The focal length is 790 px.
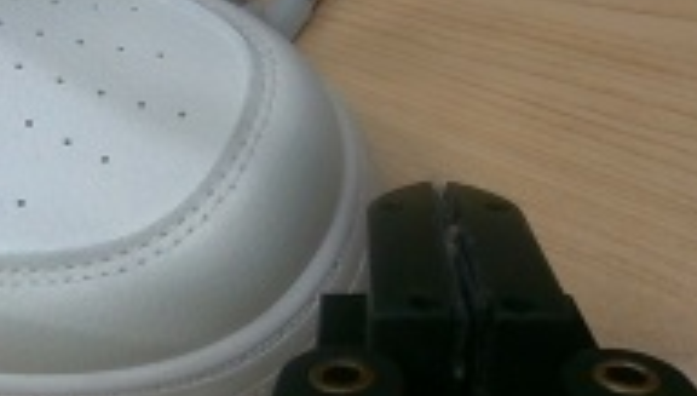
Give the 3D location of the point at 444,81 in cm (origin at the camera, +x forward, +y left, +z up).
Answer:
(20.5, -2.5, 3.0)

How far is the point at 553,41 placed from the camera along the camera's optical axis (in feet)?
0.69

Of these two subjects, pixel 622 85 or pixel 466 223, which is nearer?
pixel 466 223

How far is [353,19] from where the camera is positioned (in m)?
0.22

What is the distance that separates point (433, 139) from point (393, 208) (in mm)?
86

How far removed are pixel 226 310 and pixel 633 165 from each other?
11.0 centimetres

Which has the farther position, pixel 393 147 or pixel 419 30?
pixel 419 30

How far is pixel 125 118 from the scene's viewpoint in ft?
0.42

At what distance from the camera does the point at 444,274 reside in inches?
3.55

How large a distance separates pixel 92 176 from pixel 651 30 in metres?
0.15

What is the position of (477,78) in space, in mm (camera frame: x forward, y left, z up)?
(205, -33, 31)

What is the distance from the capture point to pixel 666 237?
0.582ft

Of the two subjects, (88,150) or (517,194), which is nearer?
(88,150)

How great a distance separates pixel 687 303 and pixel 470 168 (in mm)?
57

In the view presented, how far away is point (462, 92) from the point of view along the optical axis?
0.665 feet

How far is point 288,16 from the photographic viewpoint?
208 mm

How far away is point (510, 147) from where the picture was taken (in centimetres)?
19.3

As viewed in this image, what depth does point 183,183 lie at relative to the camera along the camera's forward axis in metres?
0.12

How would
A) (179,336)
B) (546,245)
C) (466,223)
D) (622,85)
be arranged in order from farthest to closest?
1. (622,85)
2. (546,245)
3. (179,336)
4. (466,223)

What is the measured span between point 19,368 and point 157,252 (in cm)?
3.1

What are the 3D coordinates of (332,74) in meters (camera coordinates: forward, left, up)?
(0.208, 0.004, 0.032)

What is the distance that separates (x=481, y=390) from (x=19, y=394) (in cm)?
8.6

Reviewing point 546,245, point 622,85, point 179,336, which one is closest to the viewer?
point 179,336
